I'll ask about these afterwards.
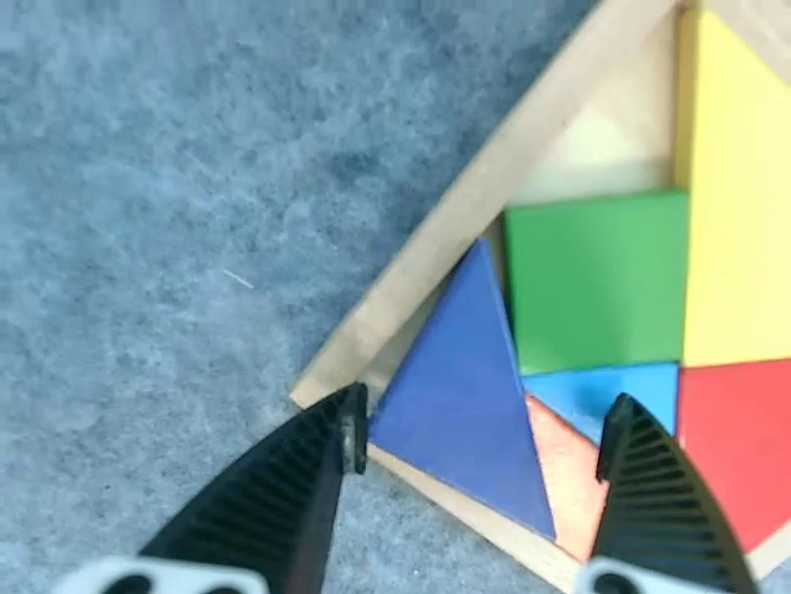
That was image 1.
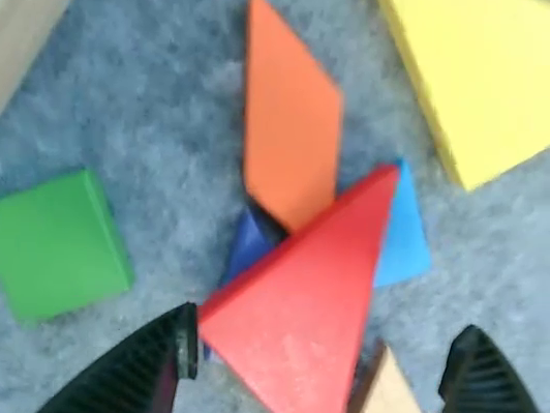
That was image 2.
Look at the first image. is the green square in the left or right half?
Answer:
Right
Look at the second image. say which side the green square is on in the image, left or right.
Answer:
Left
